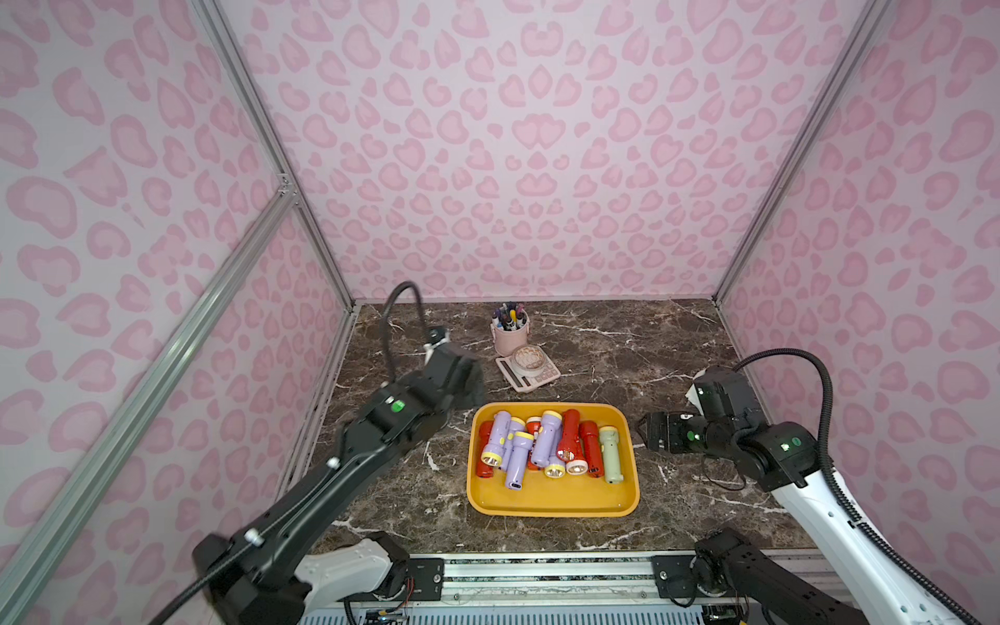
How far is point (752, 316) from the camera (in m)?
1.13
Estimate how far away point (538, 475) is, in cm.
87.1
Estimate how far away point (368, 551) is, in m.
0.62
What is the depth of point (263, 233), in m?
0.82
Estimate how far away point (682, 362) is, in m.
1.08
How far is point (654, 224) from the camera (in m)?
1.07
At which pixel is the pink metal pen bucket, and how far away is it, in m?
(508, 344), 1.066 m
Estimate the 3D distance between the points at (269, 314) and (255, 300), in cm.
5.4
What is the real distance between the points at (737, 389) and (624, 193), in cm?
64.1
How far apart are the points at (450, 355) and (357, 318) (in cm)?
77.7
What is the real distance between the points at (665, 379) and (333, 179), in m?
0.99
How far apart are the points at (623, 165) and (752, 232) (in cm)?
42.0
